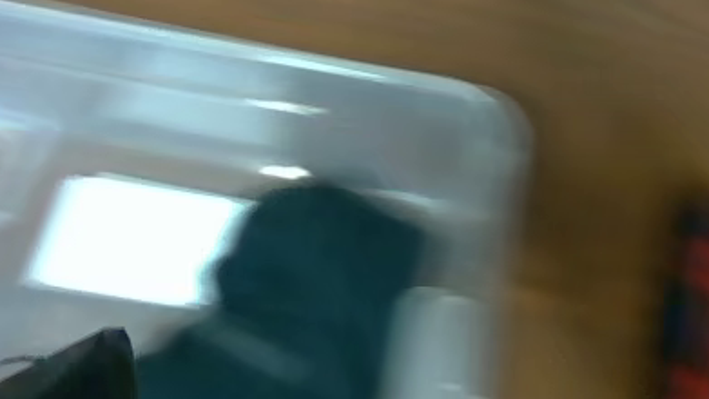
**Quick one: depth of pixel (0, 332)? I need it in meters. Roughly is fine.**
0.37

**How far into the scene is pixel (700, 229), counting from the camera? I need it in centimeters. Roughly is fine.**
36

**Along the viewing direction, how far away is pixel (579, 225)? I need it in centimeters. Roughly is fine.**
39

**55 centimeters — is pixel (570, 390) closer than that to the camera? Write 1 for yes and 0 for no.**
1

